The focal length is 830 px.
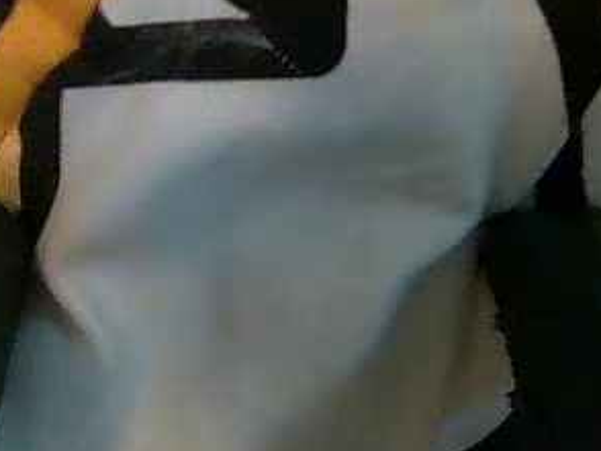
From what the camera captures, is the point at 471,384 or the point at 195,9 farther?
the point at 471,384

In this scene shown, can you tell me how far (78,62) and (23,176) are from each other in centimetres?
1.6

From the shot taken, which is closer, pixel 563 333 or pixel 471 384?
pixel 563 333

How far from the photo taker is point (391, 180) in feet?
0.30

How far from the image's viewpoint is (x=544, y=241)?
0.09 m

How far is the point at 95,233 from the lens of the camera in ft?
0.30

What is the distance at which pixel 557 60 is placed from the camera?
8.9cm

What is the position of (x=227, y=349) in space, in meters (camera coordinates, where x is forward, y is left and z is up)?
(0.096, 0.009, -0.014)

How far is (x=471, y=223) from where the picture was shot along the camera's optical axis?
96 millimetres

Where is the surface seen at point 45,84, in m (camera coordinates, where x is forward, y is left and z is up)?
(0.093, 0.030, 0.016)

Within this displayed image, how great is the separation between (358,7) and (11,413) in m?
0.06

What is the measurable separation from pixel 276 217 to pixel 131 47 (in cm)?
2.5

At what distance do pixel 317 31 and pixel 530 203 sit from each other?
3.4cm

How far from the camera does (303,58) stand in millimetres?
84

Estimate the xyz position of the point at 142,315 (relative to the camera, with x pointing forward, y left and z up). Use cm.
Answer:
(9.4, 1.8, -1.0)

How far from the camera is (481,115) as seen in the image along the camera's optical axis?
89mm

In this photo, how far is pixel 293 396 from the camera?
0.324 ft

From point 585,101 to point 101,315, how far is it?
0.06m

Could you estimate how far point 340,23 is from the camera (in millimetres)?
83
